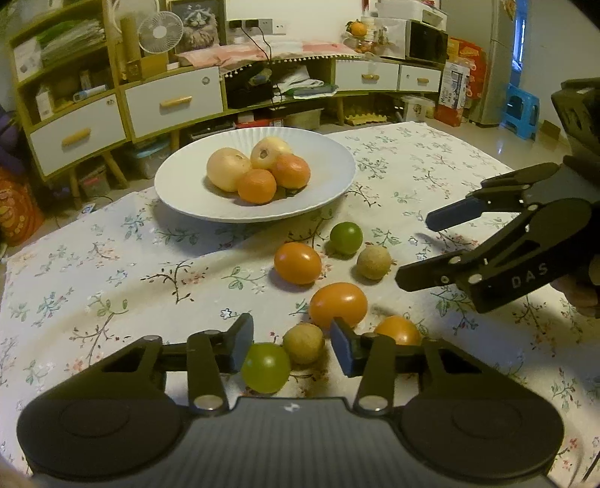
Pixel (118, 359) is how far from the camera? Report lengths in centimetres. 7.2
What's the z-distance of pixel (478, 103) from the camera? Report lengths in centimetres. 152.9
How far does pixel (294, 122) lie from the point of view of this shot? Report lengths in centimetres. 119.6
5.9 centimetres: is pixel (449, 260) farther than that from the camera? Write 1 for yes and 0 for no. 1
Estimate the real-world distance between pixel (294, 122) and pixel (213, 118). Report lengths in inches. 15.1
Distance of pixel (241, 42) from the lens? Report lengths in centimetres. 100.2
